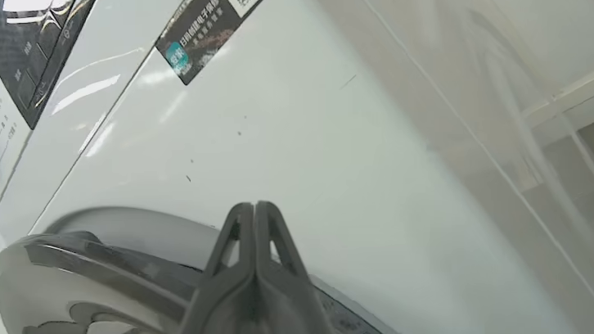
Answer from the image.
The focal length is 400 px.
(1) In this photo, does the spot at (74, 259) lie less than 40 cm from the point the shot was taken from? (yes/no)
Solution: Yes.
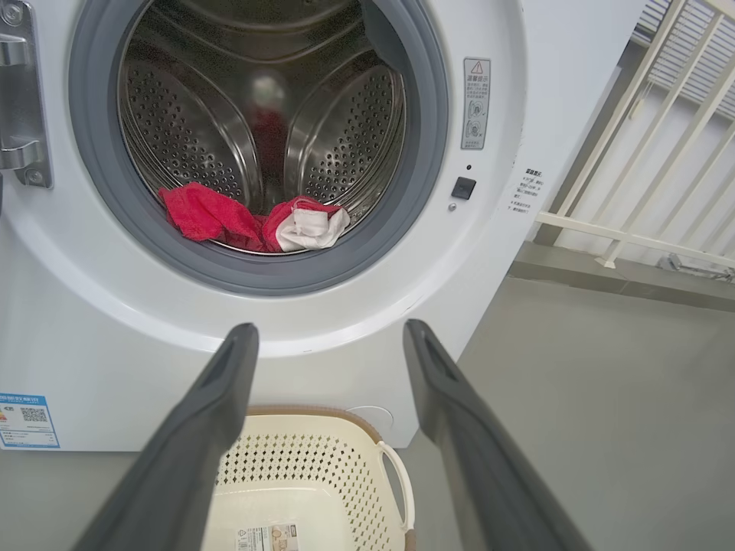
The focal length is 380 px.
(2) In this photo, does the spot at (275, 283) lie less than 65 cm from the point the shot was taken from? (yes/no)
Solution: Yes.
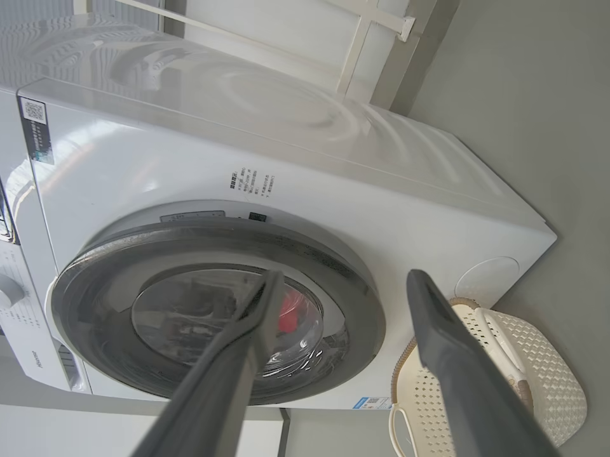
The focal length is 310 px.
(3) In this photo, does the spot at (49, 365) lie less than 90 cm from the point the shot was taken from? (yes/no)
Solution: Yes.
